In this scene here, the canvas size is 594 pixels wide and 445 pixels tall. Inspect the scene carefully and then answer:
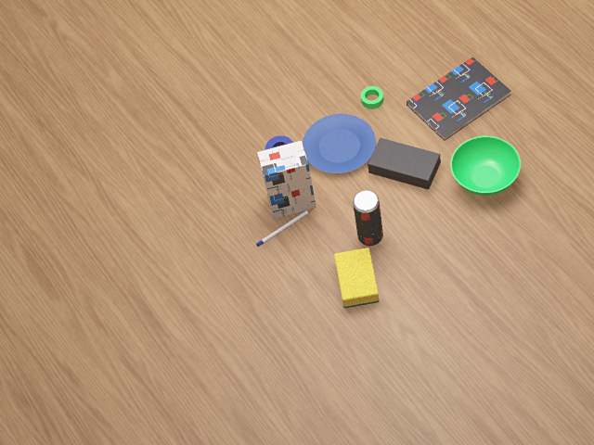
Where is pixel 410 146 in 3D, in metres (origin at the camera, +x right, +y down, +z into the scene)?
(0.242, -0.161, 2.955)

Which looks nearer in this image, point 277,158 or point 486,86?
point 277,158

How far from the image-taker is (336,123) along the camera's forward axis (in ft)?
9.983

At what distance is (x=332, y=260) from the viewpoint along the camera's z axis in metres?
2.864

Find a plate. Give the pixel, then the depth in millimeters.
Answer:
(339, 143), 3020 millimeters

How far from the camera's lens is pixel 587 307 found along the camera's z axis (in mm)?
2739

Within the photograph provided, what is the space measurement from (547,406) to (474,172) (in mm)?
555

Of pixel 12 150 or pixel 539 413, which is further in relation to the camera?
pixel 12 150

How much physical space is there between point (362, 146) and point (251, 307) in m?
0.449

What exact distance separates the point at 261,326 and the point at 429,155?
1.694 feet

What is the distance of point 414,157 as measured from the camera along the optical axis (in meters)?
2.940

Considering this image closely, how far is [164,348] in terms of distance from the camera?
279.8 centimetres

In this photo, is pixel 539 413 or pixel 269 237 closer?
pixel 539 413

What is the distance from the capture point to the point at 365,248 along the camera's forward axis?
9.282 feet

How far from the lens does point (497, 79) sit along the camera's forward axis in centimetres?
305.3

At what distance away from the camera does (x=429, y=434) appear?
2.631 m

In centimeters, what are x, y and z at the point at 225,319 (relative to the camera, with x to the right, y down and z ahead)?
(-14.6, 19.6, 281.8)

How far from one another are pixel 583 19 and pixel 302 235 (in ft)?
2.720
